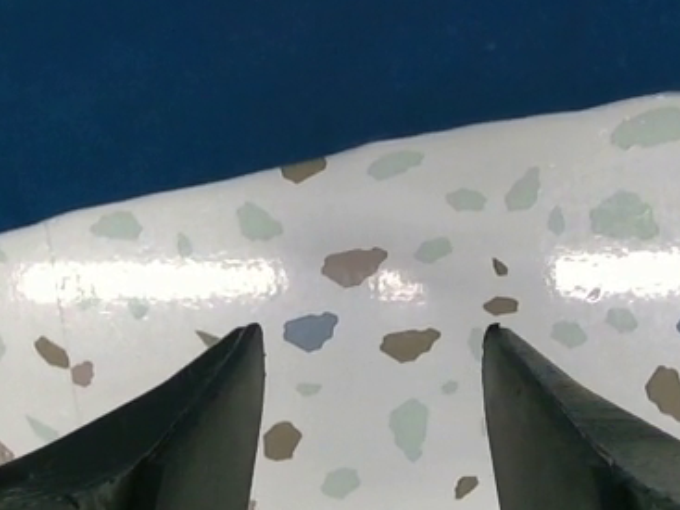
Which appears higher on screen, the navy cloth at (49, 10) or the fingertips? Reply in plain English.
The navy cloth at (49, 10) is higher in the photo.
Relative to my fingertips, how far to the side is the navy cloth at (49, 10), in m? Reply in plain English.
I need to move sideways to line up with the navy cloth at (49, 10), and the move is 0.097 m left.
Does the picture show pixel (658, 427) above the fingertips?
No.
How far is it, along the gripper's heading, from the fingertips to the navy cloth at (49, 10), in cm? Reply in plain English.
The fingertips would draw level with the navy cloth at (49, 10) after a forward move of 11.3 cm.
